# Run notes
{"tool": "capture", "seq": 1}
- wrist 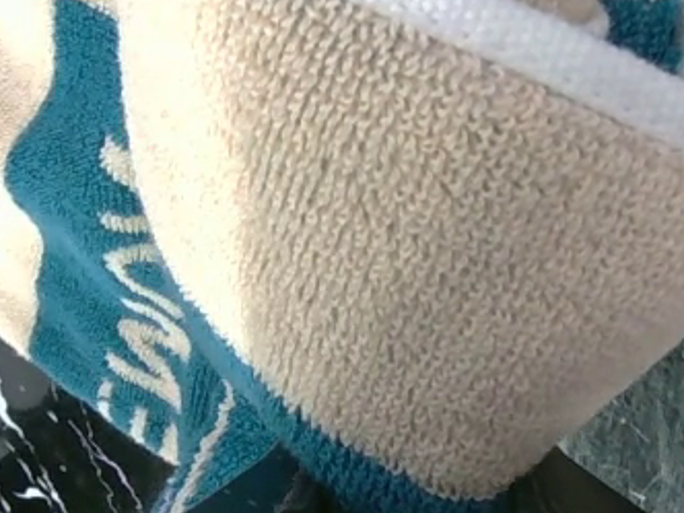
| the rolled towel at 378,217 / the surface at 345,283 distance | 0.009 m |
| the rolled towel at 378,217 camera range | 0.086 m |
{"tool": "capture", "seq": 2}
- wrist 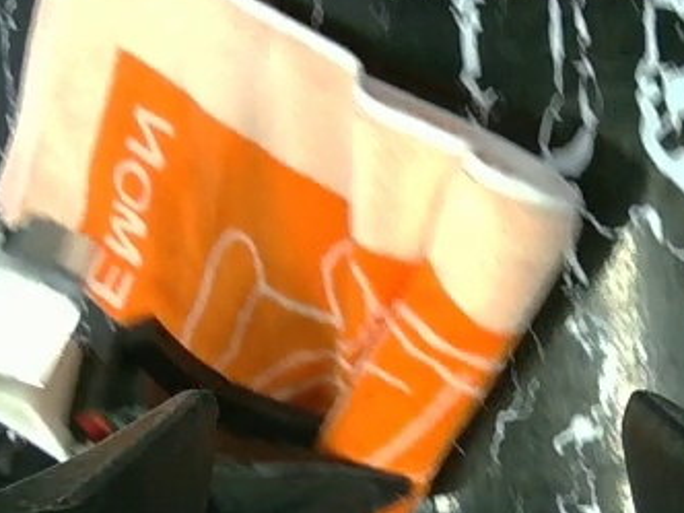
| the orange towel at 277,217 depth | 0.368 m |
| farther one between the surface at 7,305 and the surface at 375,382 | The surface at 375,382 |
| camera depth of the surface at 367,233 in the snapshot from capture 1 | 0.087 m |
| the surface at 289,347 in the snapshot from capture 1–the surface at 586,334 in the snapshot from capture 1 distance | 0.035 m |
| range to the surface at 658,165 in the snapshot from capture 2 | 0.265 m |
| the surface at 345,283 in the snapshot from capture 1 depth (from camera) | 0.091 m |
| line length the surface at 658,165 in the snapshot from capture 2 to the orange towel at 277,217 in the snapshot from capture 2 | 0.170 m |
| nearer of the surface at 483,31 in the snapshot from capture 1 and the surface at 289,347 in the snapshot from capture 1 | The surface at 483,31 in the snapshot from capture 1 |
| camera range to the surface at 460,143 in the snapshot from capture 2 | 0.276 m |
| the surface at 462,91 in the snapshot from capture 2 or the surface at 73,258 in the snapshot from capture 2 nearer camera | The surface at 73,258 in the snapshot from capture 2 |
